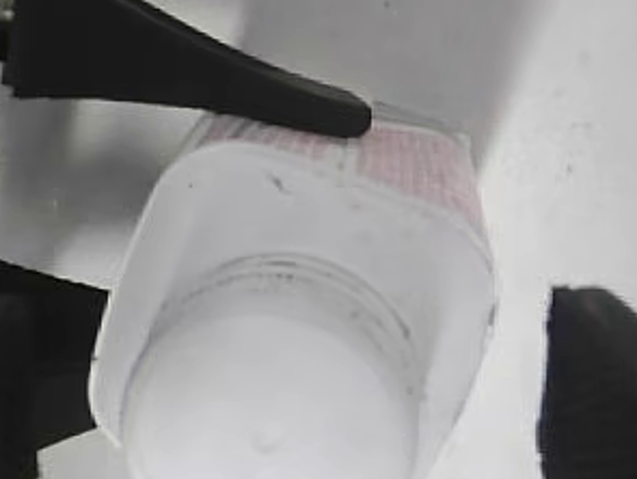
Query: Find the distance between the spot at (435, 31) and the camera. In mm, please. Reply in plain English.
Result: The spot at (435, 31) has a depth from the camera of 241 mm.
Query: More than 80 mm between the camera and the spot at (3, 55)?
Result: yes
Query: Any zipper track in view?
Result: no
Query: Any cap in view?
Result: yes
